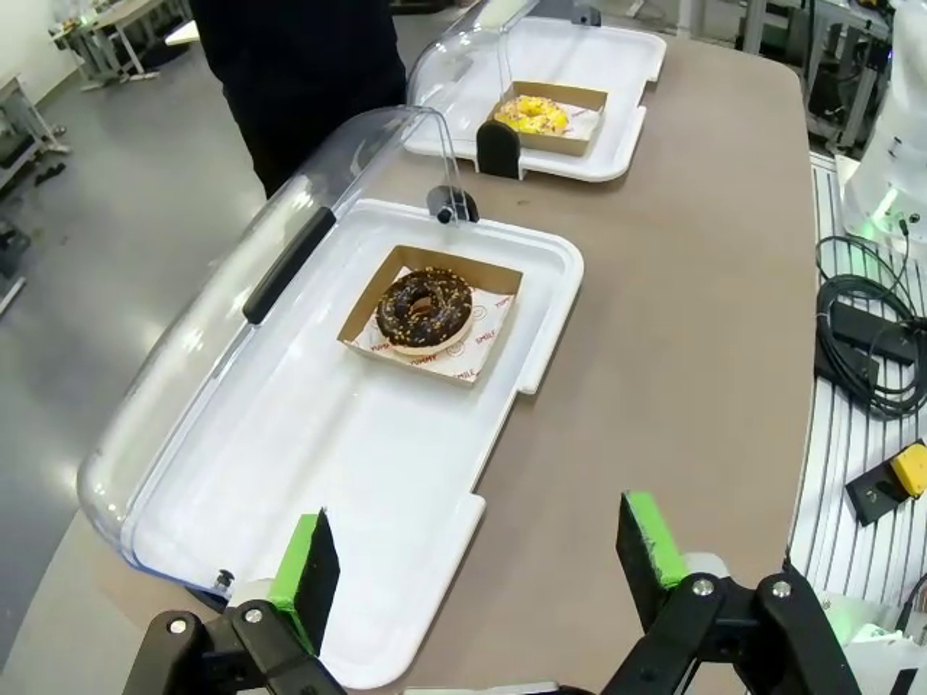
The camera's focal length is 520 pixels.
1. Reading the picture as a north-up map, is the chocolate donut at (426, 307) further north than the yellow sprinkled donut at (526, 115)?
No.
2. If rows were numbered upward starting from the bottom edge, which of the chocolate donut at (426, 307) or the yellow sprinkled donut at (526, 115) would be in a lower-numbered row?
The chocolate donut.
